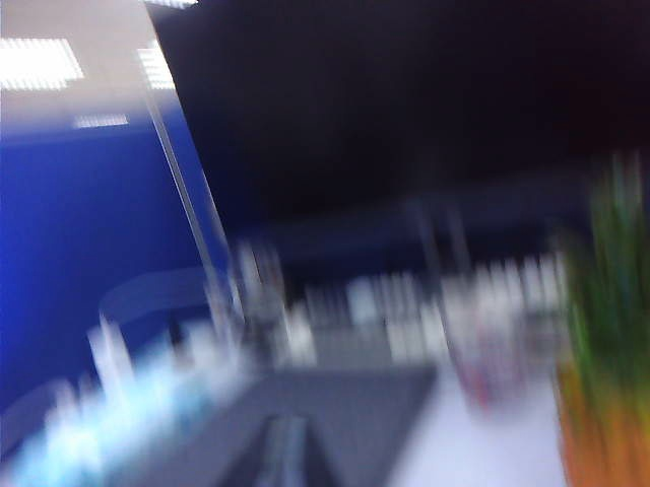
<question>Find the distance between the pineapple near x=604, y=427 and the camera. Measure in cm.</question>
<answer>The depth is 28.0 cm.</answer>
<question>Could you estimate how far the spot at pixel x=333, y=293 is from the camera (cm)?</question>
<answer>Close to 75.0 cm.</answer>
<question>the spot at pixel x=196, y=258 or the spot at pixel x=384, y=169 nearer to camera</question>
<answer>The spot at pixel x=384, y=169 is in front.</answer>
